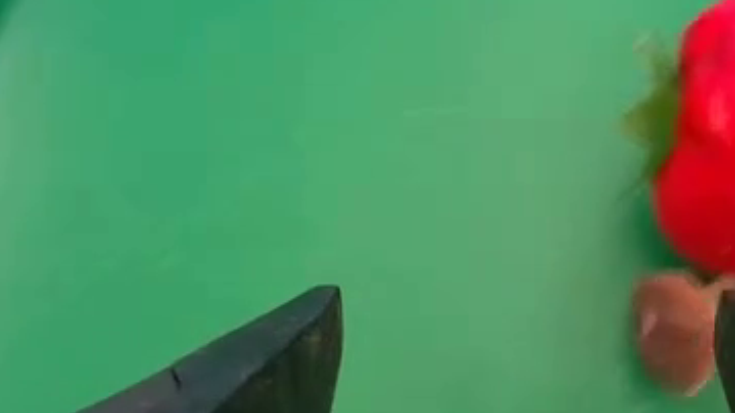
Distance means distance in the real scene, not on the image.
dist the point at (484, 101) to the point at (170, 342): 112 millimeters
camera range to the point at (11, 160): 233 millimeters
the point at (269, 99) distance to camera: 216 millimeters
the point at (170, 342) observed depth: 193 millimeters
